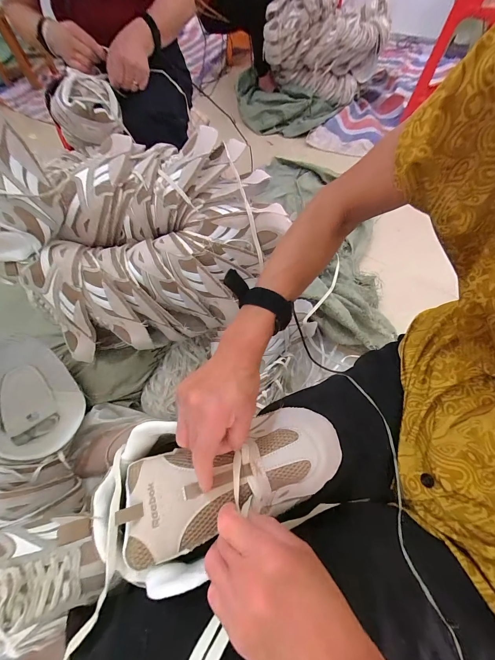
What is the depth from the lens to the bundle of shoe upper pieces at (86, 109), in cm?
64.2
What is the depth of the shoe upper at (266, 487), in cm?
26.3
